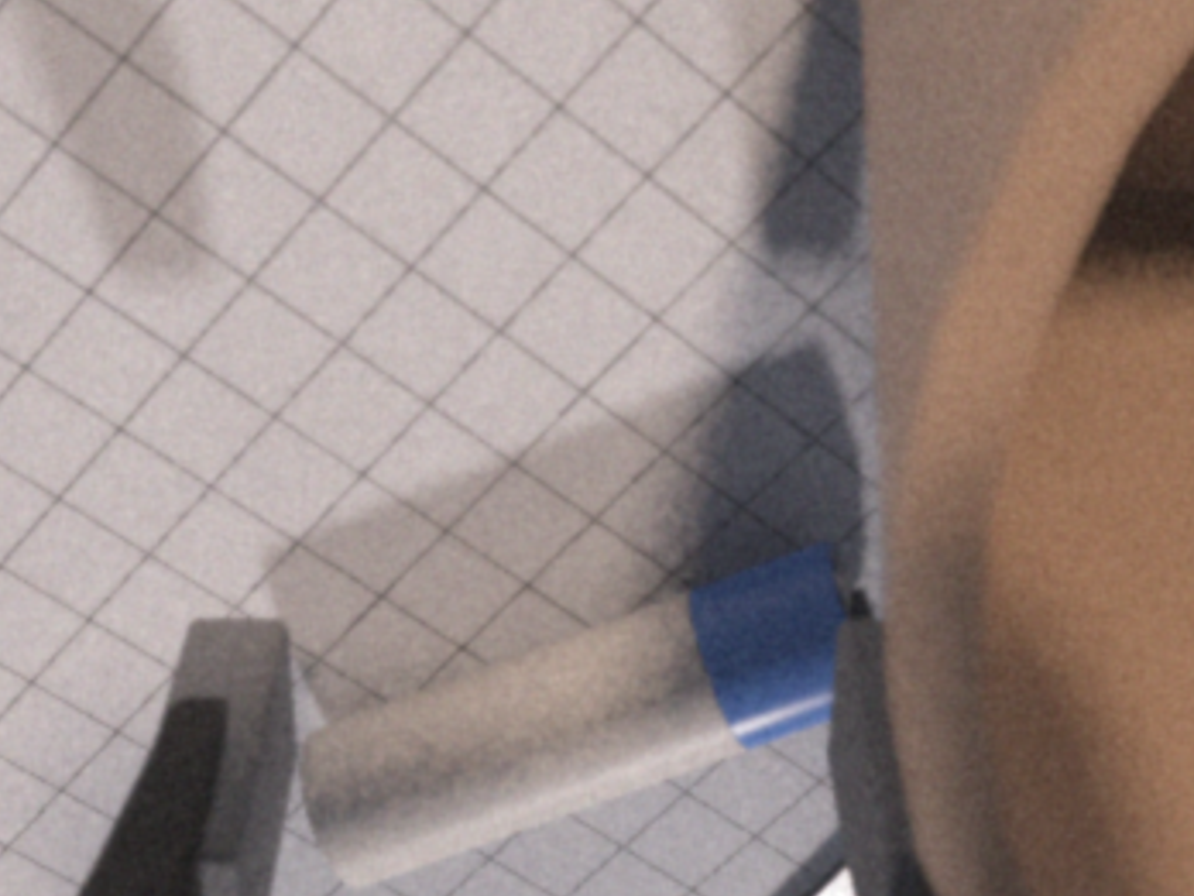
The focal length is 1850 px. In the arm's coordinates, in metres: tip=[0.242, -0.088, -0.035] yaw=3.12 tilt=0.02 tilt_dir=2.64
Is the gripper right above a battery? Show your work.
Battery: pixel (581, 719)
Spot straight below the gripper: (560, 531)
Error right in the image ≈ 0.001 m
Error up in the image ≈ -0.010 m
Image right, in the arm's axes = (cos(yaw), sin(yaw)) = (cos(3.12), sin(3.12)) = (-1.000, 0.022)
Image up, in the arm's axes = (-sin(yaw), cos(yaw)) = (-0.022, -1.000)
Move = error right · image right + error up · image up = 0.001 · (-1.000, 0.022) + (-0.010) · (-0.022, -1.000) = (-0.001, 0.010) m
New position = tip + move = (0.242, -0.088) + (-0.001, 0.010) = (0.241, -0.078) m
Distance to move = √((-0.001)² + 0.010²) = 0.010 m
Lined up (within 0.02 m)? 0.010 < 0.02, so yes
